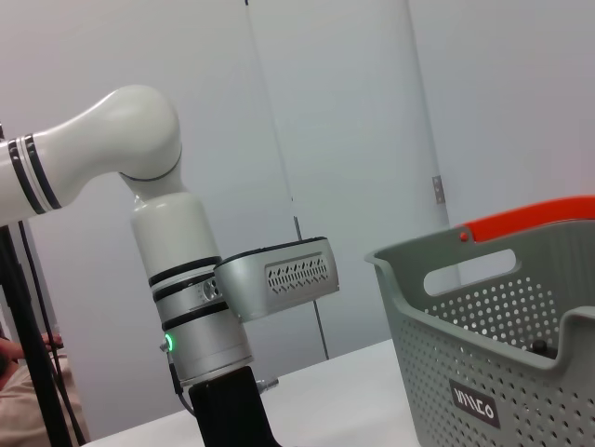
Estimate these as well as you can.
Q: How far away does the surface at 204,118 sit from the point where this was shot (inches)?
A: 35.8 in.
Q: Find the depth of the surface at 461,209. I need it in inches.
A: 34.7 in.
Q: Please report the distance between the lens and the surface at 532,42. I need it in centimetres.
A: 67.6 cm.
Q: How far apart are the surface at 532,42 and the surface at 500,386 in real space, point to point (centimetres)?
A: 46.7 cm.
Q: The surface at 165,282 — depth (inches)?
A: 18.3 in.
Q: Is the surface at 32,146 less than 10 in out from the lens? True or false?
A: False.
